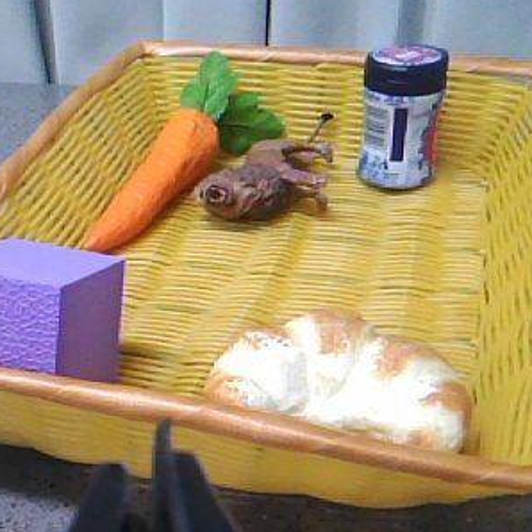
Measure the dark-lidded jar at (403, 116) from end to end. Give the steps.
Real size ≈ 8.6 cm
Opposite edges: (398, 189), (408, 44)
Size in the image = √((408 − 398)² + (189 − 44)²) = 145 px
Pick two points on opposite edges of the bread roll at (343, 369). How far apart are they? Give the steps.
Real size ≈ 9.0 cm
Opposite edges: (232, 343), (470, 400)
Size in the image = √((470 − 232)² + (400 − 343)²) = 245 px
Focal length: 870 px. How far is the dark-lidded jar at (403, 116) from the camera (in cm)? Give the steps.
Distance = focal length × real size ÷ size in the image = 870 × 8.6 ÷ 145 = 51.6 cm
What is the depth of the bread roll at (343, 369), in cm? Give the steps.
Distance = focal length × real size ÷ size in the image = 870 × 9.0 ÷ 245 = 32.0 cm
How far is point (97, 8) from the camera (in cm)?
73.7
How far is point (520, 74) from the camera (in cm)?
55.1
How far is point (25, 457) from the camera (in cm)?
38.2
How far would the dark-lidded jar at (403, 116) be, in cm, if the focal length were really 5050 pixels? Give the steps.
Distance = focal length × real size ÷ size in the image = 5050 × 8.6 ÷ 145 = 299.5 cm
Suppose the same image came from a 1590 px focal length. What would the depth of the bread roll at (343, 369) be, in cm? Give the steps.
Distance = focal length × real size ÷ size in the image = 1590 × 9.0 ÷ 245 = 58.4 cm
